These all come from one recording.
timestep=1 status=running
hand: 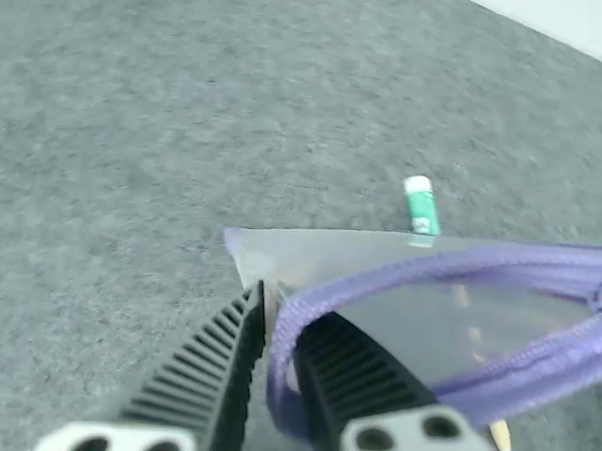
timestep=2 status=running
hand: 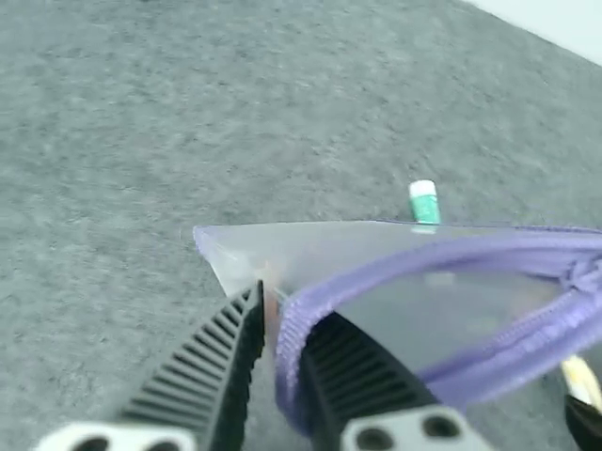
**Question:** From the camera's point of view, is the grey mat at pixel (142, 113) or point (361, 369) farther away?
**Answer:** The grey mat at pixel (142, 113) is farther.

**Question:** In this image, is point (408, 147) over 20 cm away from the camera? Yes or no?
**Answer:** Yes.

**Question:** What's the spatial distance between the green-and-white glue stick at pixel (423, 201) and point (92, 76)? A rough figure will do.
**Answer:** It's about 28 cm.

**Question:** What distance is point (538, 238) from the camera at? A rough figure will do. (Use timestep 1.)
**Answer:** It's roughly 35 cm from the lens.

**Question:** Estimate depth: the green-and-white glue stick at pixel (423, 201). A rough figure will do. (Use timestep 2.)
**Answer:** Maybe 33 cm.

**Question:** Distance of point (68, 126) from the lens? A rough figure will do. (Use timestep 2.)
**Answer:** 32 cm or so.

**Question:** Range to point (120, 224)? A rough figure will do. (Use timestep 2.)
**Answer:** Maybe 30 cm.

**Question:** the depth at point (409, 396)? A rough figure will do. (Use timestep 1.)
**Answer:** Roughly 9 cm from the viewpoint.

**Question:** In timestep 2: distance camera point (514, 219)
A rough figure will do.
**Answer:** The depth is 36 cm.

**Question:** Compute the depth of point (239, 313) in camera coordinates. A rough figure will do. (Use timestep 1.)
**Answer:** The depth is 12 cm.

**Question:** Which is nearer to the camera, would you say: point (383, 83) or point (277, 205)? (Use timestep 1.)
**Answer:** Point (277, 205) is in front.

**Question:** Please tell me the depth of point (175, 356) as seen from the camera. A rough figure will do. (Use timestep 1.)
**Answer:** 10 cm from the camera.

